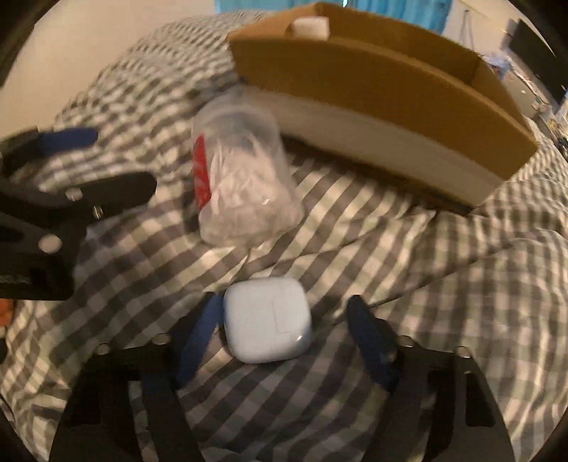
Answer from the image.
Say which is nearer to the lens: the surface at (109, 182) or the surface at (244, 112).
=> surface at (109, 182)
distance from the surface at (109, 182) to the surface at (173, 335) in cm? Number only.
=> 6.9
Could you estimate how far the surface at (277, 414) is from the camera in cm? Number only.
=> 8.2
